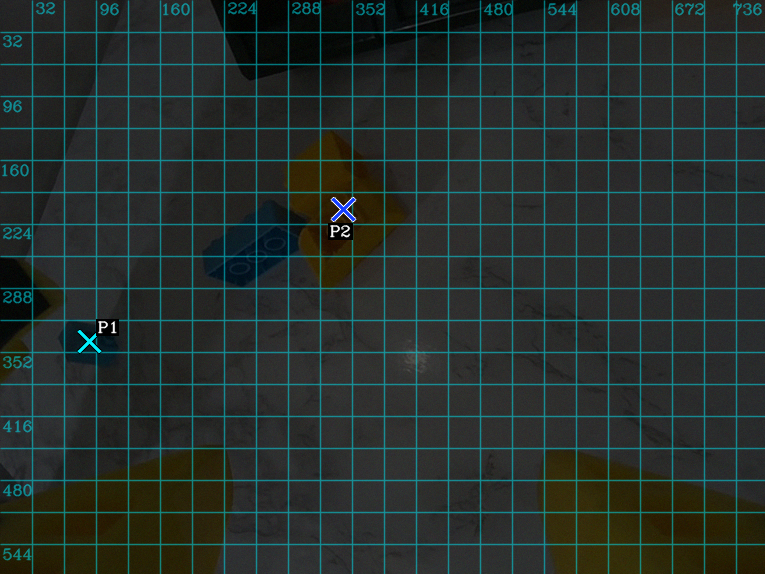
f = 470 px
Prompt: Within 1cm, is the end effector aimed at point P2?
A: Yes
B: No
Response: B

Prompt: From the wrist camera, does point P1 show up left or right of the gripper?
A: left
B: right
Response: A

